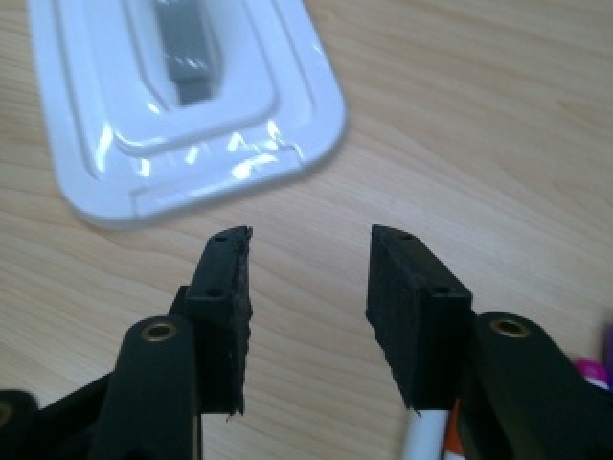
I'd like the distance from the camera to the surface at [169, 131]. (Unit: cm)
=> 23.1 centimeters
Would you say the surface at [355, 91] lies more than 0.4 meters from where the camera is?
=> no
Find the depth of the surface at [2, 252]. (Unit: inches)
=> 8.4 inches
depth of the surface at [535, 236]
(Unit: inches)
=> 9.1 inches
